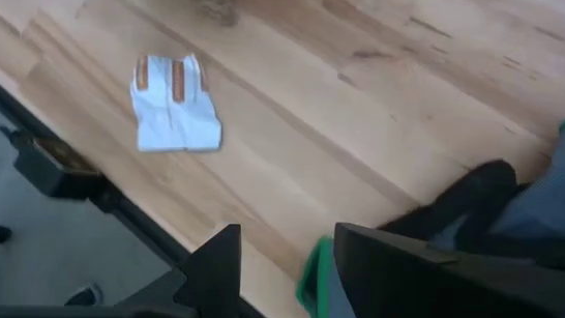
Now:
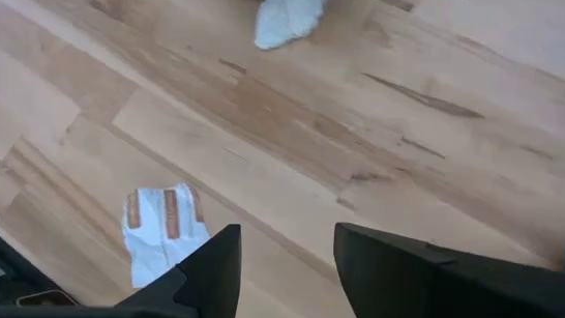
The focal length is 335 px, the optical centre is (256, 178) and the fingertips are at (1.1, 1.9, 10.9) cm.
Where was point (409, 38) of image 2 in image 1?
out of view
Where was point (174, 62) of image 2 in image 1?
out of view
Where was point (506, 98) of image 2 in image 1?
out of view
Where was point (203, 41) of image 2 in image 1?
out of view
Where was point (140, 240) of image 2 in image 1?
[146, 101]
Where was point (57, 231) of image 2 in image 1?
[71, 98]
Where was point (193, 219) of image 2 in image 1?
[198, 88]
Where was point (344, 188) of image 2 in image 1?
[345, 64]
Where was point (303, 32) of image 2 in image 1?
out of view
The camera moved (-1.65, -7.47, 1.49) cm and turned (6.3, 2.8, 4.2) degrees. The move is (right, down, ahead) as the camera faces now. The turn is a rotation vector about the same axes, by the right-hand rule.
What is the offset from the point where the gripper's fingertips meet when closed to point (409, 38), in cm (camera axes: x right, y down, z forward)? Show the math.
Match in image 1: out of view, so can't triangulate
Depth ≈ 28.6 cm
Right of the camera ≈ 13.2 cm
Down from the camera ≈ -12.1 cm
Offset = (right, down, depth) − fingertips = (13.2, -12.1, 28.6) − (1.1, 1.9, 10.9) = (12.1, -14.0, 17.7) cm
Is that point where the fingertips would close? no
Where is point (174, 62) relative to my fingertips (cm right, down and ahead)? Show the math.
Match in image 1: out of view, so can't triangulate
Depth ≈ 31.3 cm
Right of the camera = (x − centre x) × depth / focal length = (174 − 256) × 31.3 / 335 = -7.7 cm
Down from the camera = (y − centre y) × depth / focal length = (62 − 178) × 31.3 / 335 = -10.8 cm
Offset = (right, down, depth) − fingertips = (-7.7, -10.8, 31.3) − (1.1, 1.9, 10.9) = (-8.8, -12.7, 20.4) cm
Is that point where the fingertips would close? no
